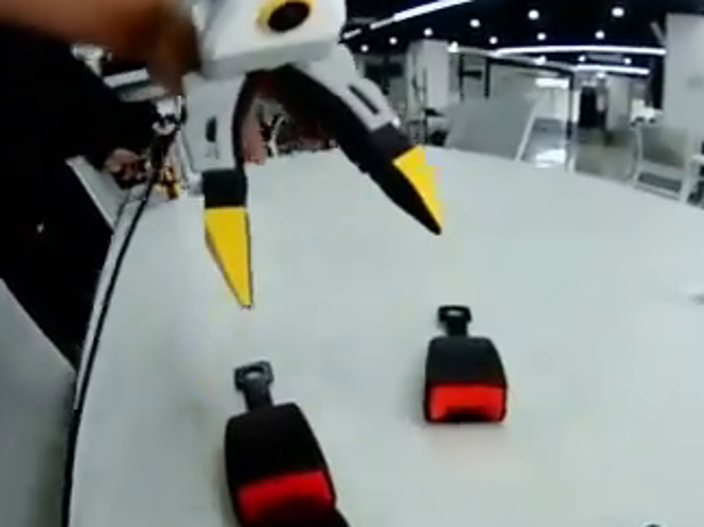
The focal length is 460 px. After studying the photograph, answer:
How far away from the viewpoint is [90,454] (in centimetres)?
25.1

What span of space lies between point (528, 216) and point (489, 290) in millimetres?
327

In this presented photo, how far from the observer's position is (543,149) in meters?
5.320

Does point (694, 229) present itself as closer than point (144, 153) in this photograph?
Yes

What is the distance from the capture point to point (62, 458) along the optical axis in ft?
0.901

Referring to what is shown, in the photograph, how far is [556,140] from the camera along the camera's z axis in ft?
17.554

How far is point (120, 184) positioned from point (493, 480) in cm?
139.8

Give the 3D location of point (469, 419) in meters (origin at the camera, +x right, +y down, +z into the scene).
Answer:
(0.070, 0.092, 0.257)

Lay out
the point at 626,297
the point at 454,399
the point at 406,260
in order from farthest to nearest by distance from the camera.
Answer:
the point at 406,260 > the point at 626,297 > the point at 454,399

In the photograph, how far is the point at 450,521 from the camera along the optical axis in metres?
0.190

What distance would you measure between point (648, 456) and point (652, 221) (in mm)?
660

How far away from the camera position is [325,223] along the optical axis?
0.715m

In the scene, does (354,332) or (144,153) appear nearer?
(354,332)

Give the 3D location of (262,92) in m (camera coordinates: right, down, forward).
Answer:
(-0.055, -0.105, 0.264)

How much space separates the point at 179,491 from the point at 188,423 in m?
0.061

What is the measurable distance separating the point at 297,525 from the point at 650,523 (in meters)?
0.173

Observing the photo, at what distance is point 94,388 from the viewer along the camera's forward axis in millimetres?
325

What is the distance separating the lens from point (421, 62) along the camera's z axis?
235.57 inches

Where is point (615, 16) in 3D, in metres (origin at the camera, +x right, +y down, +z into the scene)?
(3.137, -3.365, 4.592)

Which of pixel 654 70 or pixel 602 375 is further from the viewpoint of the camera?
pixel 654 70

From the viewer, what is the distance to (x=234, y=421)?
0.782 ft

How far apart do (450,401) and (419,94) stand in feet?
20.093

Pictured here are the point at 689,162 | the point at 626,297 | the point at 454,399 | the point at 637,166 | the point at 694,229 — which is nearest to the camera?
the point at 454,399
